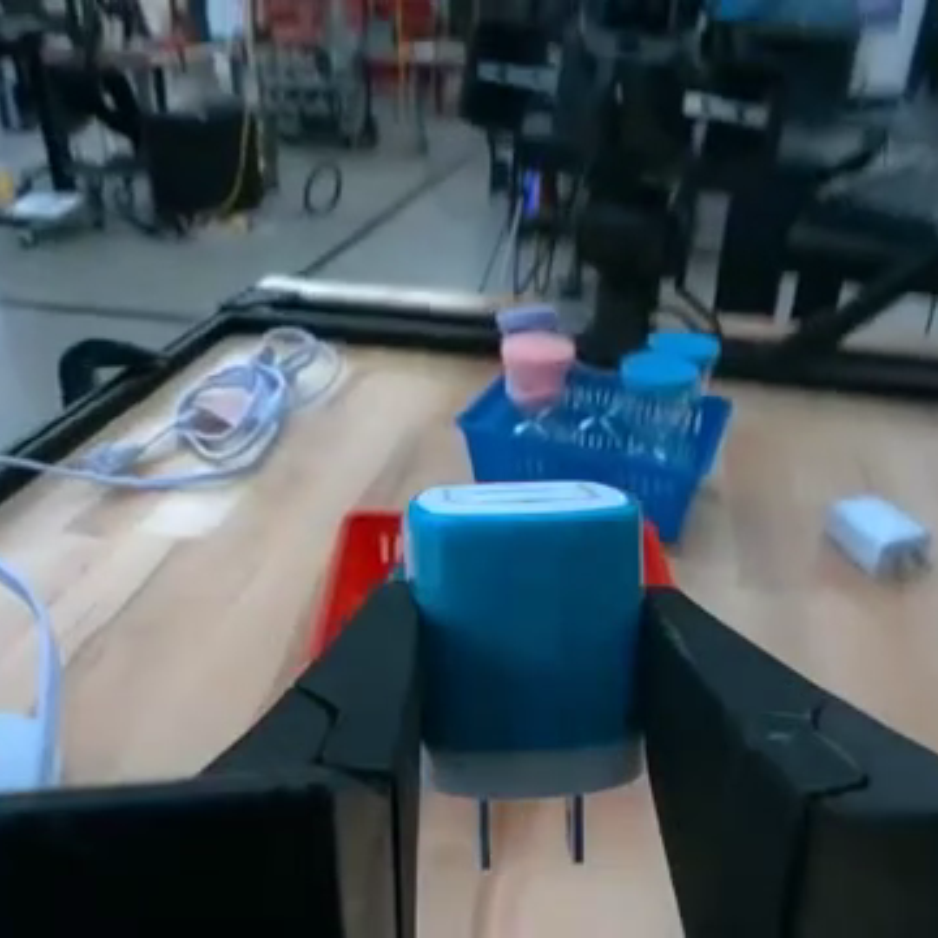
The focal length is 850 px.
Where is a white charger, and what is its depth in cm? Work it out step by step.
Pixel: (874, 532)
Edges: (837, 503), (921, 570)
Size in the image = √((921 − 837)² + (570 − 503)²) = 107 px
Actual size ≈ 5.9 cm
Distance from the camera = focal length × actual size ÷ size in the image = 850 × 5.9 ÷ 107 = 46.9 cm
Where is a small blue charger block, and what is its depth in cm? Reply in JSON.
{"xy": [519, 551], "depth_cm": 9.2}
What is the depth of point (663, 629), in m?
0.092
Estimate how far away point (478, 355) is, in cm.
74.9
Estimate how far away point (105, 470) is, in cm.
54.2
